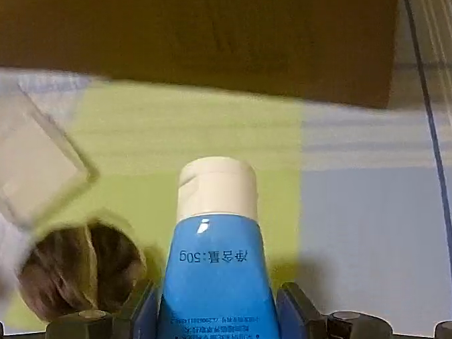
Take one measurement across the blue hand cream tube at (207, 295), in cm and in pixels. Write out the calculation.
Physical size ≈ 3.1 cm
Edges: (162, 295), (273, 295)
Size in pixels = 273 - 162 = 111 px
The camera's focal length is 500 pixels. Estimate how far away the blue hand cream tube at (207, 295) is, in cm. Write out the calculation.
Depth = focal length · physical size / size in pixels = 500 · 3.1 / 111 = 14.0 cm
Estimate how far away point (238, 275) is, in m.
0.14
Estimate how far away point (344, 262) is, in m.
0.23
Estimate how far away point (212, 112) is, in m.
0.30
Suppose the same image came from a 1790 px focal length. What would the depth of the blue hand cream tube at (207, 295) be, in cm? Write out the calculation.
Depth = focal length · physical size / size in pixels = 1790 · 3.1 / 111 = 50.0 cm
